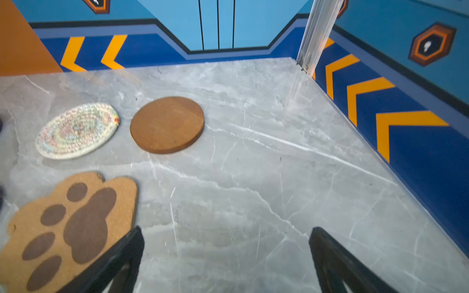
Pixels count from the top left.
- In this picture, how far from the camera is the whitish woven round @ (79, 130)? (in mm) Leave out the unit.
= 247
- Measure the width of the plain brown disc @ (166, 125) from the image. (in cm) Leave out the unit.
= 10.6
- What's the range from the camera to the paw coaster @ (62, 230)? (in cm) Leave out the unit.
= 16.2
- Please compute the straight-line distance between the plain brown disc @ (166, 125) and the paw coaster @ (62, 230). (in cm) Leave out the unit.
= 15.2
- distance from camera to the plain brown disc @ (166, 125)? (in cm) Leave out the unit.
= 24.7
